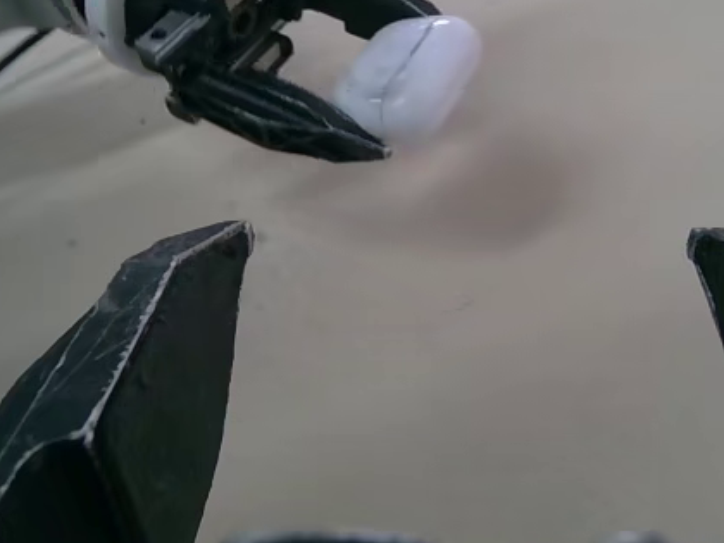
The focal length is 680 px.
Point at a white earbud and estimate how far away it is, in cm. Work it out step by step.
Position in the image: (404, 85)
Edge pixels: (371, 131), (450, 17)
Apparent size = sqrt((450 - 371)**2 + (131 - 17)**2) = 139 px
Physical size ~ 4.7 cm
Depth = focal length * physical size / apparent size = 680 * 4.7 / 139 = 23.0 cm
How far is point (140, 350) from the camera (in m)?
0.07
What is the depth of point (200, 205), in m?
0.28
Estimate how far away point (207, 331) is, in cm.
8.2
